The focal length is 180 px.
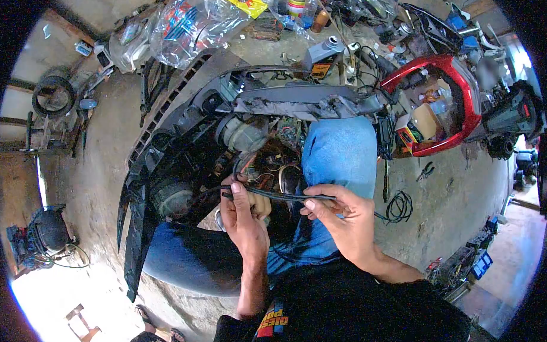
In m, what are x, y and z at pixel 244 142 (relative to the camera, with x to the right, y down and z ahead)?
(-0.038, -0.038, 0.235)

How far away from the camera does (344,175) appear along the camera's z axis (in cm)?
25.7

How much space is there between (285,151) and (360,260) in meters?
0.468

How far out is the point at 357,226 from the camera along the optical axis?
22.4cm

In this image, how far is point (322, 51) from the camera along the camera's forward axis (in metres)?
0.460

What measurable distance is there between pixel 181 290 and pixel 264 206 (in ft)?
2.818

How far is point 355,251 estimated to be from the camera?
0.230 meters

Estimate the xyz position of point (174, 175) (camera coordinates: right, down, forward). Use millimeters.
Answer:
(-139, 6, 230)

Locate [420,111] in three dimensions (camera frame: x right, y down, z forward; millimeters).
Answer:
(638, -260, 572)

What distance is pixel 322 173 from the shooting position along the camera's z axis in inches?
11.01

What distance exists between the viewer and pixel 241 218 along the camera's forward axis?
251mm

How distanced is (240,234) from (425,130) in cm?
84.2

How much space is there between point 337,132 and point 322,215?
11.8 centimetres

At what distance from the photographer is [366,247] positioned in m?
0.229

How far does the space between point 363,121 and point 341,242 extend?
177 mm

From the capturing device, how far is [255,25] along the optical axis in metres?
0.551

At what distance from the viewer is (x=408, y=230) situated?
701 millimetres
